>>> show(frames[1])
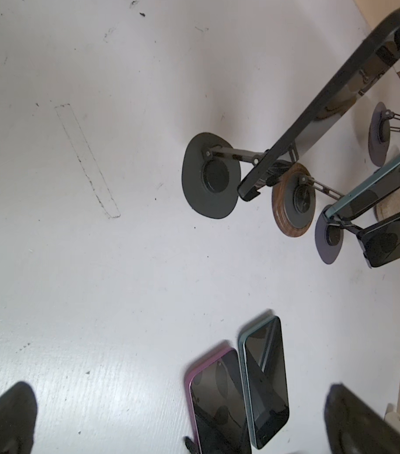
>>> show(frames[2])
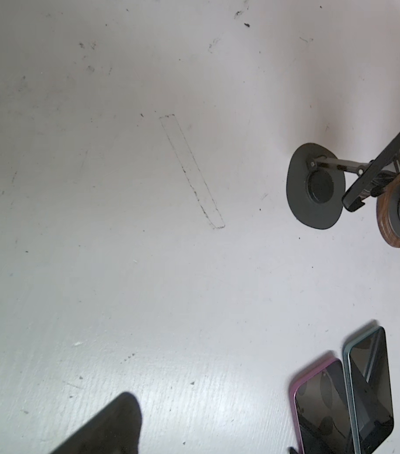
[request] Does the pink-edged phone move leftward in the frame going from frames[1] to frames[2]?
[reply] no
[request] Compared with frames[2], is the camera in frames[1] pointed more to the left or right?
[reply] right
